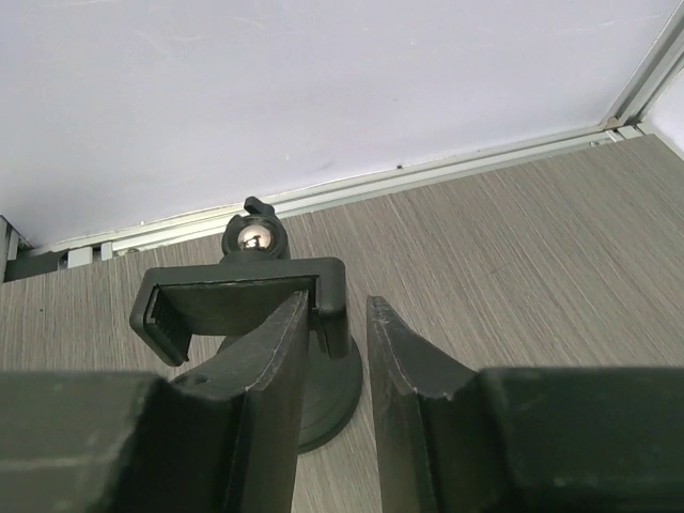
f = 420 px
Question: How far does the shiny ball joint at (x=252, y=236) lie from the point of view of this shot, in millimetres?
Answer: The shiny ball joint at (x=252, y=236) is at a depth of 171 millimetres.

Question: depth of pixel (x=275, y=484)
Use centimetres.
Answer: Pixel (x=275, y=484) lies at roughly 8.0 centimetres from the camera.

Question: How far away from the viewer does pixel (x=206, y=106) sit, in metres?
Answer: The range from the camera to pixel (x=206, y=106) is 0.366 metres.

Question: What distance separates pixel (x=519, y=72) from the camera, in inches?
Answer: Pixel (x=519, y=72) lies at roughly 17.5 inches from the camera.

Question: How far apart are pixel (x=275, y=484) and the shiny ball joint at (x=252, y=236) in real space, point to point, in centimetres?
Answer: The distance of pixel (x=275, y=484) from the shiny ball joint at (x=252, y=236) is about 10.8 centimetres.

